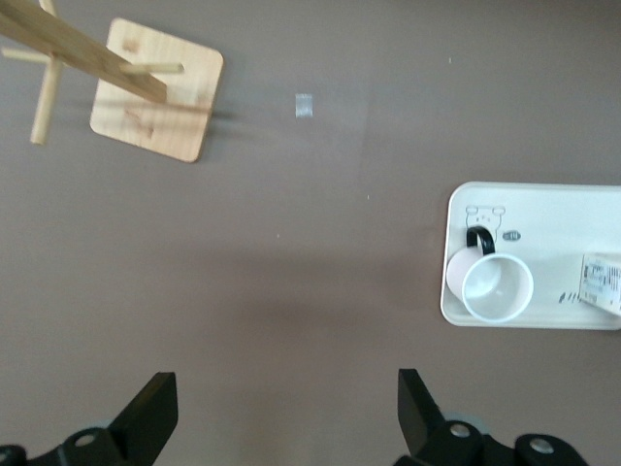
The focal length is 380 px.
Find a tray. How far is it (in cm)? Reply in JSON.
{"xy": [543, 210], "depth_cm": 55.8}
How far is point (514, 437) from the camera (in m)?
0.613
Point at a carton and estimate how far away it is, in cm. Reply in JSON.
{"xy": [604, 283], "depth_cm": 53.1}
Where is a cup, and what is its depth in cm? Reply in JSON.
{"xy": [497, 287], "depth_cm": 57.8}
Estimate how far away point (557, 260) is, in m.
0.570
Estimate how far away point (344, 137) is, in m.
0.545
